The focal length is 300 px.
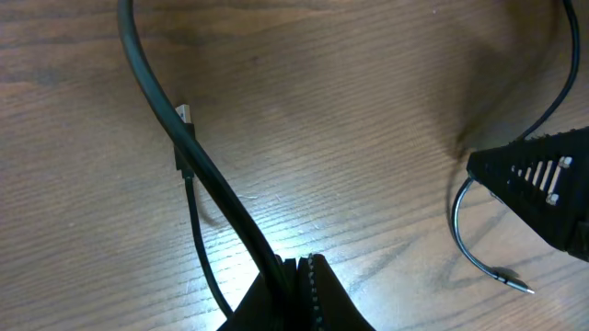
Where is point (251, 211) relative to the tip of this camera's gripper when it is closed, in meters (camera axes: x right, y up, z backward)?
(-0.030, 0.002, -0.112)

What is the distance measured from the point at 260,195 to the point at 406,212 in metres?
0.114

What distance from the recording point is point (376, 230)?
0.228m

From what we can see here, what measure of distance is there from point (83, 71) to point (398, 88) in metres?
0.209

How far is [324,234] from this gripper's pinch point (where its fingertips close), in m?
0.127

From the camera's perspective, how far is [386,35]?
21.5 cm

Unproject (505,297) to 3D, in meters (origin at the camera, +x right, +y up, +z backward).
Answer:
(0.184, -0.116, -0.260)

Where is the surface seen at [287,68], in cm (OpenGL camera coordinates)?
(-0.6, 6.6, -20.3)

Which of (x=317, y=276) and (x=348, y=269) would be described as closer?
(x=317, y=276)

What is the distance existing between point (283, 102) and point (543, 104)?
0.729 feet

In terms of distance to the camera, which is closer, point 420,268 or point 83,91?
point 83,91

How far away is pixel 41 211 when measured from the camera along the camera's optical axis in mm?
180

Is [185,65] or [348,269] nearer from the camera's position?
[185,65]

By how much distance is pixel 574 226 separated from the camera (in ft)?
0.487

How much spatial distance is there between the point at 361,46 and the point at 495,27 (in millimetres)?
116

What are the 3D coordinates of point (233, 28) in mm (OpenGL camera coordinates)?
(-41, 90, -193)

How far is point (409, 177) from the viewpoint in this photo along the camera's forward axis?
230mm

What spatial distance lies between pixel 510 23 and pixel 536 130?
0.091 m

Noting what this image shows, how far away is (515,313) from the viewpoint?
0.866 ft

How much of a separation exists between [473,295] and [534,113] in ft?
0.533

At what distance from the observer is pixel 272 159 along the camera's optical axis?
0.207 m

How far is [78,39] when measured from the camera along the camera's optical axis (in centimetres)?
17.6

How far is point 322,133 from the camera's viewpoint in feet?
0.696

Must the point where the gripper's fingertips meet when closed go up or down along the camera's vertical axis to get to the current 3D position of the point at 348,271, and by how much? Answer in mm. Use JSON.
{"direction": "down", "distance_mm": 47}

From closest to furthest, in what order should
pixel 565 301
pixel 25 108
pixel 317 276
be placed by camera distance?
pixel 317 276 < pixel 25 108 < pixel 565 301

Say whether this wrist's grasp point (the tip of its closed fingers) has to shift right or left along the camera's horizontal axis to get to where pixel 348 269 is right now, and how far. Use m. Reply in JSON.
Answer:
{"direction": "right", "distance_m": 0.040}

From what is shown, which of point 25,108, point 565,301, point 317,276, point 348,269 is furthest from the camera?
point 565,301
